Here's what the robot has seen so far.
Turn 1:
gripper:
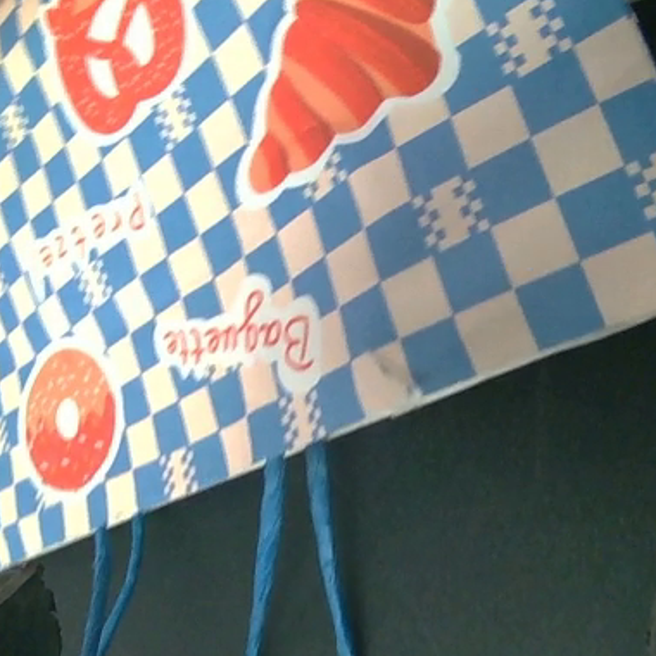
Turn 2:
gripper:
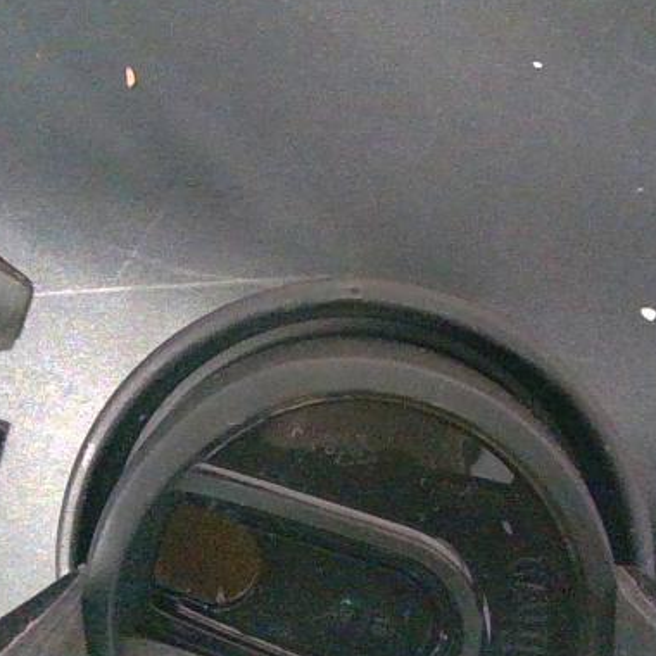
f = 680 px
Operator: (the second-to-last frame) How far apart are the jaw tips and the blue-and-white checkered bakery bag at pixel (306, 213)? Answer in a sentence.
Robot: The blue-and-white checkered bakery bag at pixel (306, 213) is 0.082 metres away.
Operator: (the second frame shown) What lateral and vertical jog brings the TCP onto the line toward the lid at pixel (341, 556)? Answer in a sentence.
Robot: Adjust 0.002 metres left and 0.012 metres up.
